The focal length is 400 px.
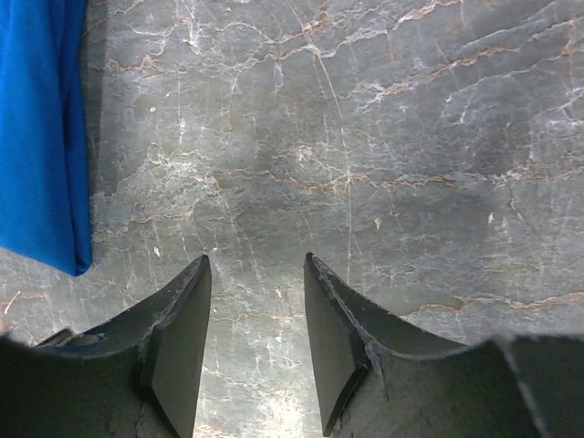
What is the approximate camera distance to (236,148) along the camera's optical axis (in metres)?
0.178

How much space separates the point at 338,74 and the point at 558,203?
89mm

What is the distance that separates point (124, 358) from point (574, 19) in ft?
0.503

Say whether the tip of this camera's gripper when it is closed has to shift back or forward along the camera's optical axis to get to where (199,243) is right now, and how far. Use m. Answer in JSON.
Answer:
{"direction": "forward", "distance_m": 0.048}

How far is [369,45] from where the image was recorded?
149 millimetres

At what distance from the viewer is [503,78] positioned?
136 mm

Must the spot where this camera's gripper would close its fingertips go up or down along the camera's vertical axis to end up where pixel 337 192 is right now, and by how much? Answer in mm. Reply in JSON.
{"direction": "up", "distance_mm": 28}

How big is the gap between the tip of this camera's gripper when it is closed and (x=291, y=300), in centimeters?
4.3

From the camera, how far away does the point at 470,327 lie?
0.156 metres

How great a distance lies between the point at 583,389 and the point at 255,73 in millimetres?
159

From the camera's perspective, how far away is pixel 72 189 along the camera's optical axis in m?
0.210

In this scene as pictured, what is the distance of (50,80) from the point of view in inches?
7.21

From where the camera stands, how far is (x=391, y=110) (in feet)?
0.493

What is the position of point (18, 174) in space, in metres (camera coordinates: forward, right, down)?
(0.201, -0.148, -0.024)

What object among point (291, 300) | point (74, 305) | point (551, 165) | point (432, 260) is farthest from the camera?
point (74, 305)

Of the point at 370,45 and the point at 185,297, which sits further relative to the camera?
the point at 370,45

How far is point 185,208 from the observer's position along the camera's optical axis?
7.71 inches

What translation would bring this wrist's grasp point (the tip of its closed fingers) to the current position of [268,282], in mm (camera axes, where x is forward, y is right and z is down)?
(38, 2, 13)

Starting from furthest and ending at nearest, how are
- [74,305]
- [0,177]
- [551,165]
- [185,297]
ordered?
1. [74,305]
2. [0,177]
3. [551,165]
4. [185,297]

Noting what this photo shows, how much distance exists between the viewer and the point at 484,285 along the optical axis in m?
0.151

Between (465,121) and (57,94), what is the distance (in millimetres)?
186

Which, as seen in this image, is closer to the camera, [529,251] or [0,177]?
[529,251]

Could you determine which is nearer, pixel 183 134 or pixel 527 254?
pixel 527 254

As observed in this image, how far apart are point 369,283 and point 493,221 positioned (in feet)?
0.171

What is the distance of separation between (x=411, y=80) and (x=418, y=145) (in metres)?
0.023

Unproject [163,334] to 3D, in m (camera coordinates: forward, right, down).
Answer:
(0.076, -0.025, 0.023)

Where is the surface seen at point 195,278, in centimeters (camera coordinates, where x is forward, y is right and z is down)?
(11.5, -2.9, 1.8)
